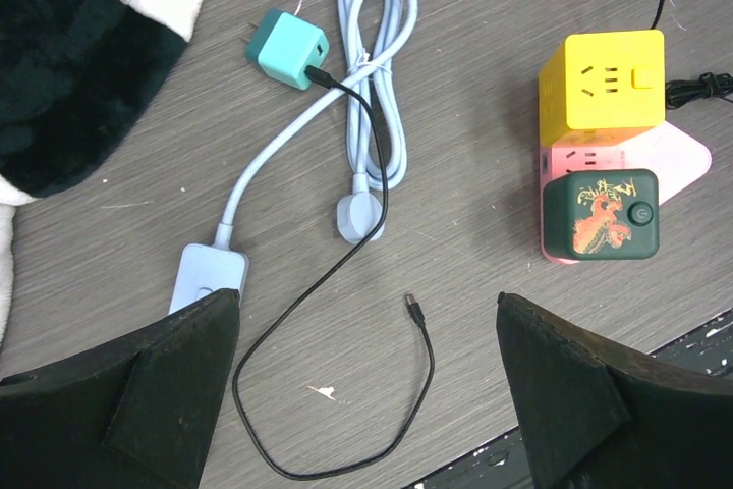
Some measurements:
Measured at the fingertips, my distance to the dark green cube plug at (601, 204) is 19 centimeters.
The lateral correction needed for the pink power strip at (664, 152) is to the right.
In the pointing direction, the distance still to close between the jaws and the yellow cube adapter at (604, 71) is 17 centimeters.
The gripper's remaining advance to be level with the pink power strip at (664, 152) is 18 centimeters.
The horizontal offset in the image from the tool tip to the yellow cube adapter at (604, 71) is 14 centimeters to the right.
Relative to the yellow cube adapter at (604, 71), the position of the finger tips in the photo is lower.
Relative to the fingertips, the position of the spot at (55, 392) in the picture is lower.
